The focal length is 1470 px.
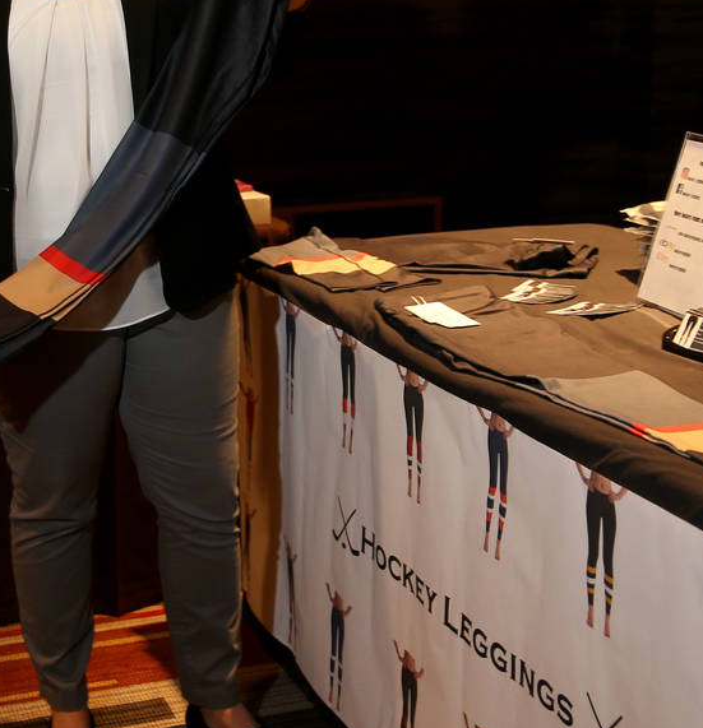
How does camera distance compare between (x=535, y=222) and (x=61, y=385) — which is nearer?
(x=61, y=385)

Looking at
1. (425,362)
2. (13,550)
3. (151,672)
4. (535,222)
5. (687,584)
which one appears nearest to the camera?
(687,584)

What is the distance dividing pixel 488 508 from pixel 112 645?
1.34m

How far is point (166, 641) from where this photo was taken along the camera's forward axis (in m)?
3.03

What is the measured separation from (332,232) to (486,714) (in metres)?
2.84

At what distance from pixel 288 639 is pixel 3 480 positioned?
0.72 m

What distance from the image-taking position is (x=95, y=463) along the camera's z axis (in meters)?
2.40

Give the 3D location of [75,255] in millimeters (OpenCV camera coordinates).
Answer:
(-394, -156, 2135)

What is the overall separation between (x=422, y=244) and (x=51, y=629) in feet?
3.08

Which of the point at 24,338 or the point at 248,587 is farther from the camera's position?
the point at 248,587

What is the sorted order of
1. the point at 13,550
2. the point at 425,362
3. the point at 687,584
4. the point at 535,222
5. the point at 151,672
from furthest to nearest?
1. the point at 535,222
2. the point at 151,672
3. the point at 13,550
4. the point at 425,362
5. the point at 687,584

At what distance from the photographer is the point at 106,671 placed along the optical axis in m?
2.91

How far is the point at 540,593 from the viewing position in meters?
1.82

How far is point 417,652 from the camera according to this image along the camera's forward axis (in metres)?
2.17

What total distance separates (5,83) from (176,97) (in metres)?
0.25

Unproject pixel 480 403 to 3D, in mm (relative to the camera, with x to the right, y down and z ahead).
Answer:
(166, 51, 1886)

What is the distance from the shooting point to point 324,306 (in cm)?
238

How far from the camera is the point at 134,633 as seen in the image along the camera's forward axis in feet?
10.1

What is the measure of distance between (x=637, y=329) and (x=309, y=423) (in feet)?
2.22

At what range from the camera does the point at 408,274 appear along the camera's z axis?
2445 millimetres

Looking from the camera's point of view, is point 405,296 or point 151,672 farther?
point 151,672

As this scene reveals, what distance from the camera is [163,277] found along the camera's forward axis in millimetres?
2254

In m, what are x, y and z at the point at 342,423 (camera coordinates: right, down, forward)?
(-0.01, 0.10, 2.38)
